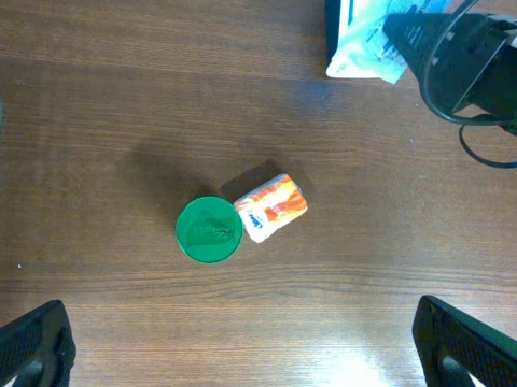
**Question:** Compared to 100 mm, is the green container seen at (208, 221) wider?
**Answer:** No

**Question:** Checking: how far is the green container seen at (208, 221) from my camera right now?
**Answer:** About 34.0 cm

